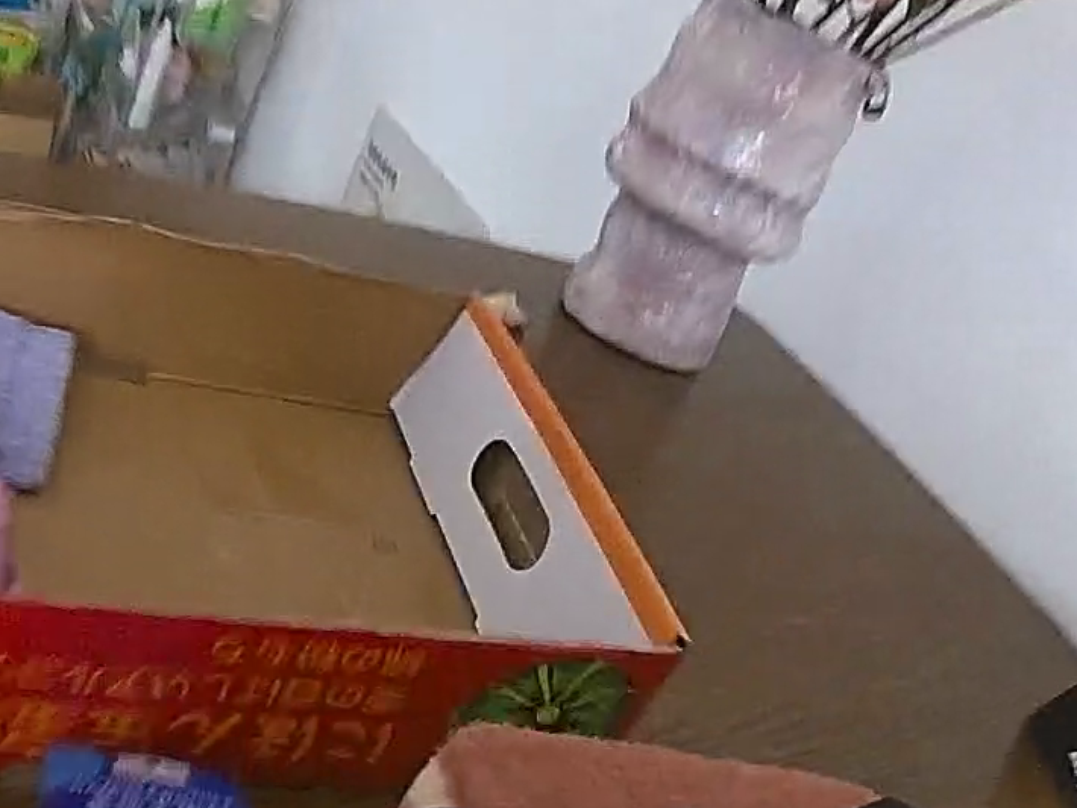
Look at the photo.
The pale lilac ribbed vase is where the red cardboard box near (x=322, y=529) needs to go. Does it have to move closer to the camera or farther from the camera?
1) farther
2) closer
1)
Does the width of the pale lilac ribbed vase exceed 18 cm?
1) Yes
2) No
2)
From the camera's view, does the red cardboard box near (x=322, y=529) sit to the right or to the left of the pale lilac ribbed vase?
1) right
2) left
2)
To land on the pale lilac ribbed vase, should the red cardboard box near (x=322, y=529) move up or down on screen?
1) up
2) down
1)
